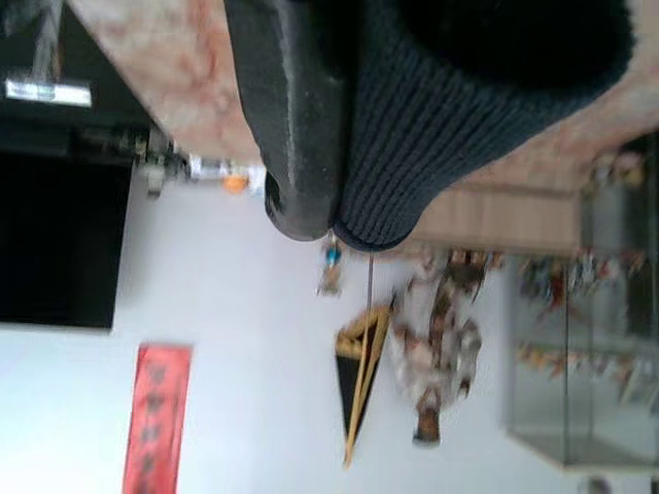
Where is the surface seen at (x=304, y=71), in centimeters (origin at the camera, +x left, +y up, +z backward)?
(0.5, 3.5, -7.9)

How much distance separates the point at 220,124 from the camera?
65.5 centimetres

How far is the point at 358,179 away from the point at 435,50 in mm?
26

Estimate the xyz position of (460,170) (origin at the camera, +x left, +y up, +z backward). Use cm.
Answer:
(-2.7, 1.7, -8.5)

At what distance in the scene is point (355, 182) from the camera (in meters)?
0.08

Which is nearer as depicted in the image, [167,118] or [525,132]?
[525,132]

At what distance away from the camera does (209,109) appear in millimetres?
603

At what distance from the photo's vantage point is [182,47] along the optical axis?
1.468ft

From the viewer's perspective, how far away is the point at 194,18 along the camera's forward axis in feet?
1.31

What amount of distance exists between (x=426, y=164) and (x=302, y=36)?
0.03 meters

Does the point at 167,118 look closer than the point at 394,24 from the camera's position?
No

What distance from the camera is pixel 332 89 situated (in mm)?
81

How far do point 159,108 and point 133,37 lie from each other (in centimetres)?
18.4

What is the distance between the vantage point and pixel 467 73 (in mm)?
71

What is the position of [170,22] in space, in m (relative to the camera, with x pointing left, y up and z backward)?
(0.160, 0.229, -0.405)

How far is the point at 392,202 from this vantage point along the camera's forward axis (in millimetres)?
78

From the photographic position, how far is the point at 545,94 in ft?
0.24

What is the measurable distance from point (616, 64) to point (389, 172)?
0.04 meters

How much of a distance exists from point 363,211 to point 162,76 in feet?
1.71

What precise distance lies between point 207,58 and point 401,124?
18.11 inches
